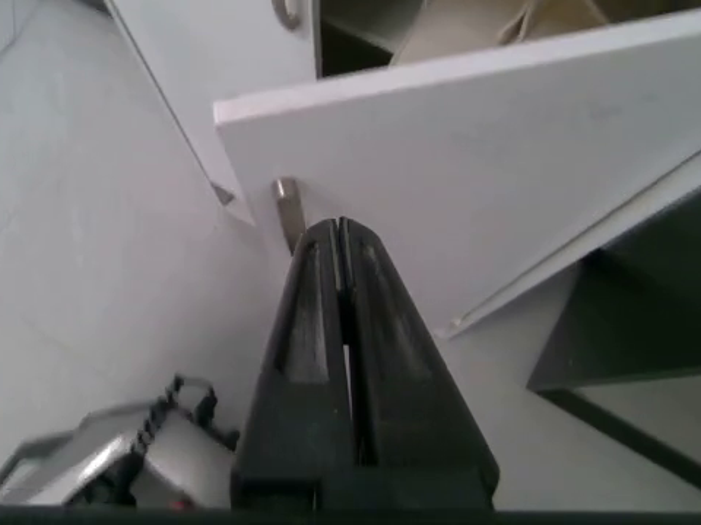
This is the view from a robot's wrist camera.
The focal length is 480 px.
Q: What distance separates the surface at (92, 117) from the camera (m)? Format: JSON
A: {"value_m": 1.137}
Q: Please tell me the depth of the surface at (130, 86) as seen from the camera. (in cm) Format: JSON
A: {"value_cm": 115.6}
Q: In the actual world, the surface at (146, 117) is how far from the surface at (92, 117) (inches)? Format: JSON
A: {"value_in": 5.8}
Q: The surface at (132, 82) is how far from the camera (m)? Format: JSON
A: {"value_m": 1.160}
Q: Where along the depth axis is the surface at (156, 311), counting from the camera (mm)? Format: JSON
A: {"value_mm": 1030}
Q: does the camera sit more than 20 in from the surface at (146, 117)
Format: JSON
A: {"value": true}
